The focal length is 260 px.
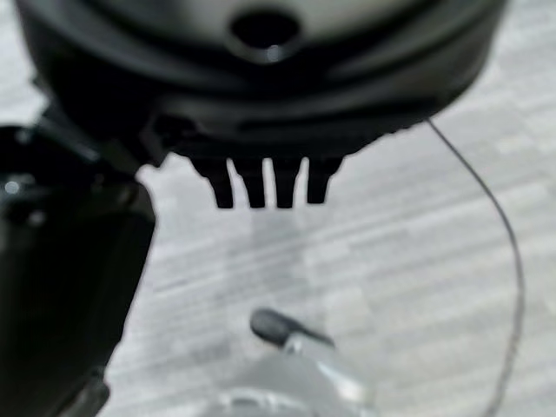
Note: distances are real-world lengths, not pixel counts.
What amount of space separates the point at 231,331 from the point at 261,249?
8.04 inches

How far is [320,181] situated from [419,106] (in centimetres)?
8.6

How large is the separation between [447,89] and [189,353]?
0.697 metres

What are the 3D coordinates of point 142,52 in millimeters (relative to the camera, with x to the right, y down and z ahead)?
(-23, -28, 45)

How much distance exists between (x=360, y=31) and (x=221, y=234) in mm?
691

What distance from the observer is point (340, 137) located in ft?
0.223

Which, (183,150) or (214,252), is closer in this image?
(183,150)

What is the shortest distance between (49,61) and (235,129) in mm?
34

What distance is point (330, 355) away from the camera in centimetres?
35.7

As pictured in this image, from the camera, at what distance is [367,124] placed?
64mm

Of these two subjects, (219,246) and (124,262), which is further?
(219,246)

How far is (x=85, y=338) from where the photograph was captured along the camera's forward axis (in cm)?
7.1

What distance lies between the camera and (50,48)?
4.2 centimetres

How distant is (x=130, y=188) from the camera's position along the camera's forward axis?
6.7 centimetres

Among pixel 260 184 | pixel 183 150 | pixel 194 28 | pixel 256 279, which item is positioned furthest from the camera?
pixel 256 279

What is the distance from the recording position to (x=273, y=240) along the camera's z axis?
0.674 metres

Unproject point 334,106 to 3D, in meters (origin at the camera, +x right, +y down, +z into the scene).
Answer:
(0.013, -0.024, 0.058)

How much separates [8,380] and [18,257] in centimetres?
3.6

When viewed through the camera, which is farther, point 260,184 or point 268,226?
point 268,226

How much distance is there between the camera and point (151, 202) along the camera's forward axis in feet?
0.259

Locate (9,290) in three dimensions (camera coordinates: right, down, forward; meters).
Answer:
(-0.069, 0.019, 0.067)

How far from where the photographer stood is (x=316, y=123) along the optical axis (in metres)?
0.060

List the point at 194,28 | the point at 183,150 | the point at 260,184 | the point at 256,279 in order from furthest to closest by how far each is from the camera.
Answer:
the point at 256,279 → the point at 260,184 → the point at 183,150 → the point at 194,28
